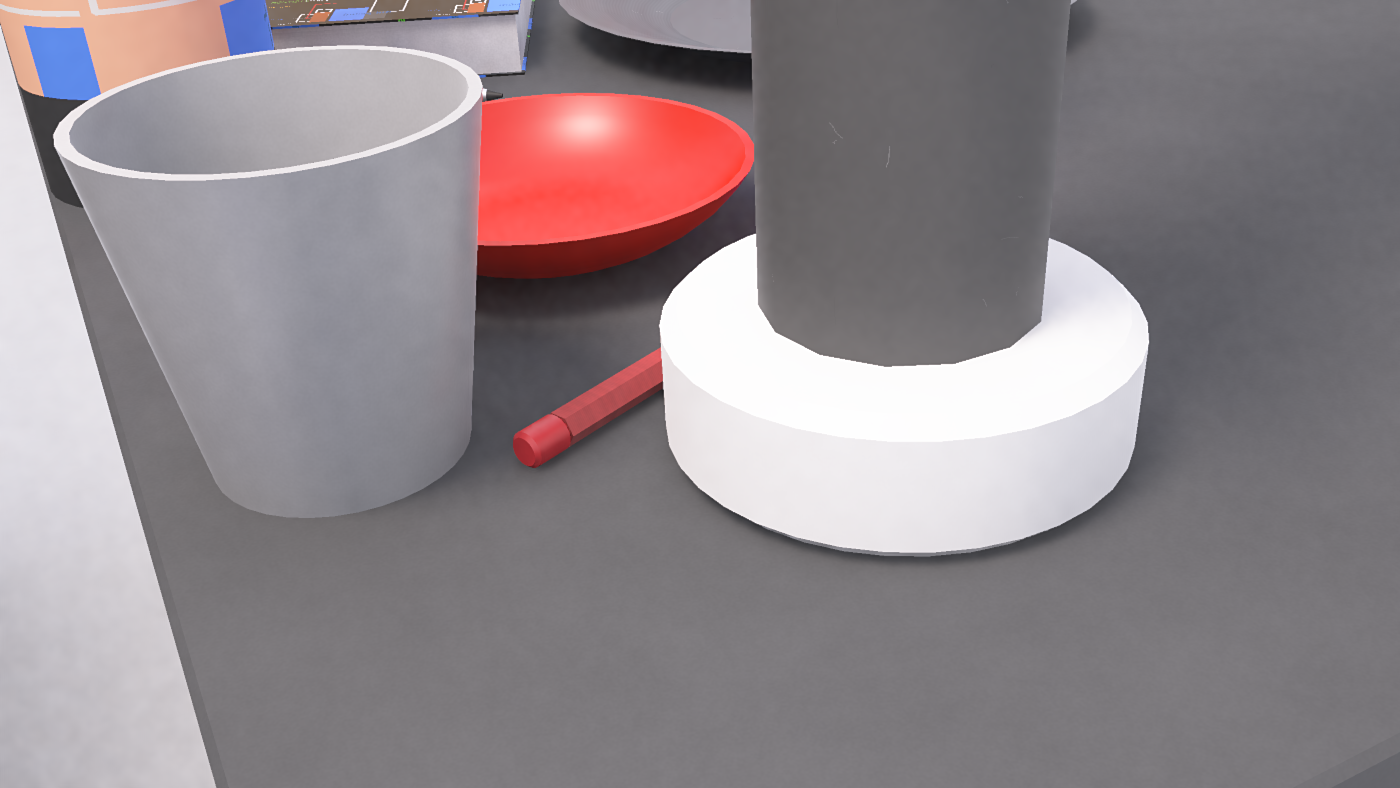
Of the bowl at column 598, row 179 and the spot at column 911, row 367, which sits deeper in the scene? Tell me briefly.
The bowl at column 598, row 179, I'd say.
What's the distance from my viewpoint to the spot at column 804, row 505? Answer in cm. Tell me briefly.
Roughly 28.3 cm from the viewpoint.
Which one is more distant from the lens: the spot at column 1396, row 231 or the cup at column 300, row 263? Tell me briefly.
It's the spot at column 1396, row 231.
